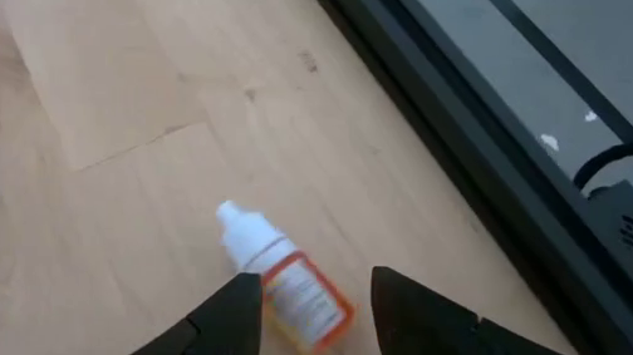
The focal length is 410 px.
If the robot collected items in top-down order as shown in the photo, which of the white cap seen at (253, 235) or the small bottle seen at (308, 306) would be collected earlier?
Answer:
The white cap.
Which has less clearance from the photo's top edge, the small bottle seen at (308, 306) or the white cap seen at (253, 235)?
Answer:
The white cap.
